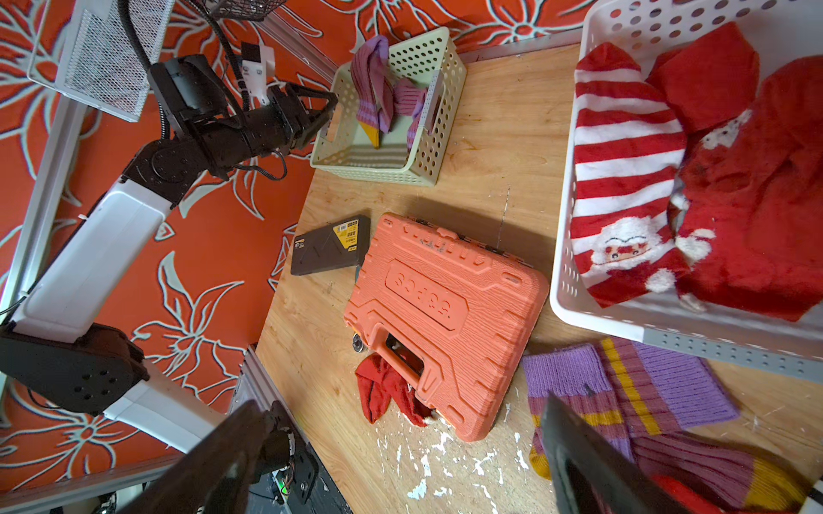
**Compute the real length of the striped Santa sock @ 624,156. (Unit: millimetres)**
214

